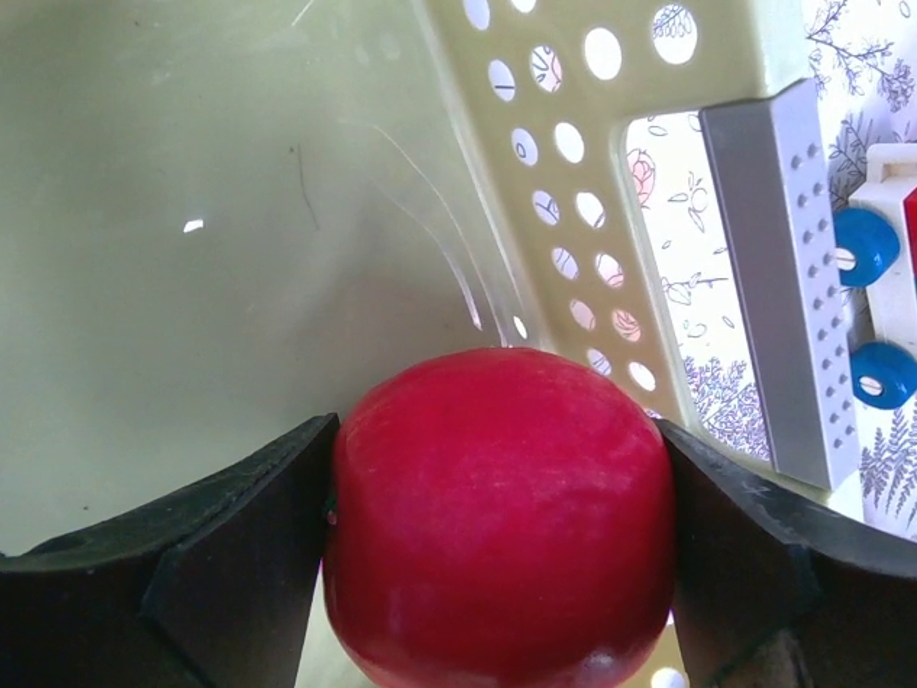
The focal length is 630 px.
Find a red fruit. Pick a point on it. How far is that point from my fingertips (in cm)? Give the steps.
Where the fingertips would meet: at (490, 432), depth ~ 14.9 cm
Red fruit: at (499, 568), depth ~ 9.6 cm
Ahead = object depth - fingertip depth = 9.6 - 14.9 = -5.3 cm
Right of the fingertips ~ 0.2 cm
Down from the fingertips ~ 1.4 cm
Distance = sqrt(ahead**2 + right**2 + down**2) = sqrt((-5.3)**2 + 0.2**2 + 1.4**2) = 5.5 cm
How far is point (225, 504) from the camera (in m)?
0.091
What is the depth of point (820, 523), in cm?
8.4
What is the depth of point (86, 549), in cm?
7.1
